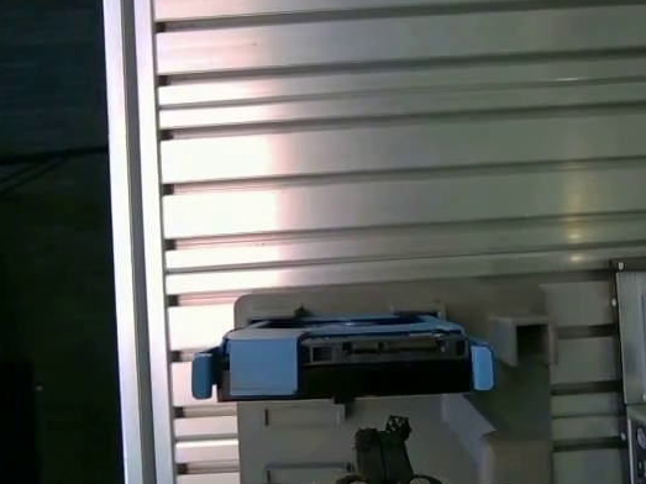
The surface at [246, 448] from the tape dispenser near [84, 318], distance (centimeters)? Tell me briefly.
No tape dispenser in view, so I can't say.

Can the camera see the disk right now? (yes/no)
yes

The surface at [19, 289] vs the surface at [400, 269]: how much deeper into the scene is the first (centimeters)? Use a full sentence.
From the viewpoint, the surface at [19, 289] is farther than the surface at [400, 269] by approximately 87.4 cm.

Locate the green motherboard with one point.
I can't spot any green motherboard.

